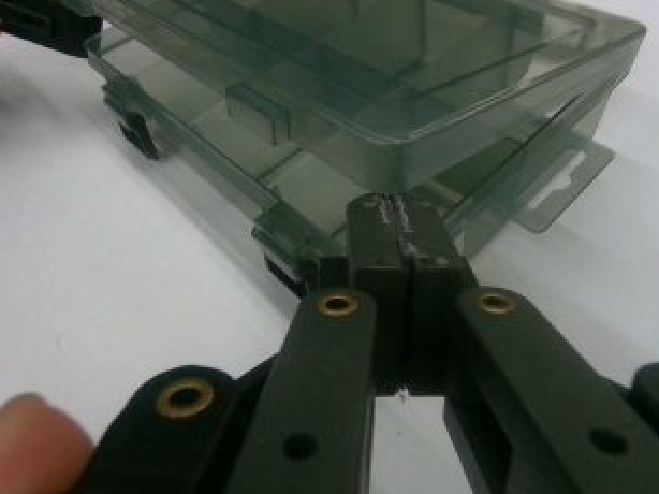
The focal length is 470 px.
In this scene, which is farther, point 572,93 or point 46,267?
point 46,267

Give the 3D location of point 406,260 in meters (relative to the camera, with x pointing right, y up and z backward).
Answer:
(0.014, -0.002, -0.083)

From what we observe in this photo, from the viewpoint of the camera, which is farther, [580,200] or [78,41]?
[78,41]

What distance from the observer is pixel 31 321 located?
18.3 cm

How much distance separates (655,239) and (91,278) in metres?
0.21

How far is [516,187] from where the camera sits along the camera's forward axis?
0.14 meters

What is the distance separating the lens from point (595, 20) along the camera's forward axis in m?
0.16

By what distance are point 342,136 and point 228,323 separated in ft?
0.30

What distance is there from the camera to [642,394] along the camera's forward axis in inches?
2.29

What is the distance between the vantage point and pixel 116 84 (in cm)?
20.2

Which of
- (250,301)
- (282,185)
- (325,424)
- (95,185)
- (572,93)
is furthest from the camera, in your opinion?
(95,185)

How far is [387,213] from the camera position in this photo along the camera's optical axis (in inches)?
3.95

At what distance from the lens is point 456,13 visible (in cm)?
19.8

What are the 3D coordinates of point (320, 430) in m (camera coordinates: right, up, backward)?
(-0.001, -0.020, -0.052)

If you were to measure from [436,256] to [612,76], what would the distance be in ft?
0.42

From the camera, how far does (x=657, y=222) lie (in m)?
0.16

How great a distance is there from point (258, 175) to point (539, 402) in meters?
0.17
